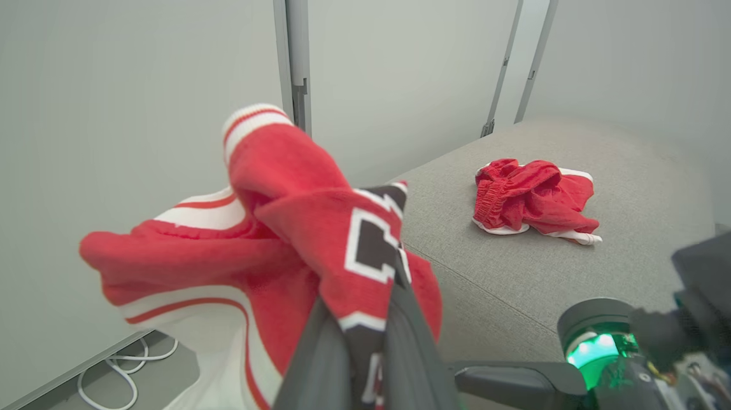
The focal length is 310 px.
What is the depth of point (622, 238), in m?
0.465
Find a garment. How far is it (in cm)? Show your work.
Pixel: (535, 194)
Opposite edges: (477, 192), (585, 205)
Apparent span = sqrt((585 - 477)^2 + (205 - 192)^2) = 109 px
True span: about 16.0 cm
Distance from the camera = focal length * true span / apparent span = 310 * 16.0 / 109 = 45.5 cm
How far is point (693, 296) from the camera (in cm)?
7.4
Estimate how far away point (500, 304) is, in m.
0.394
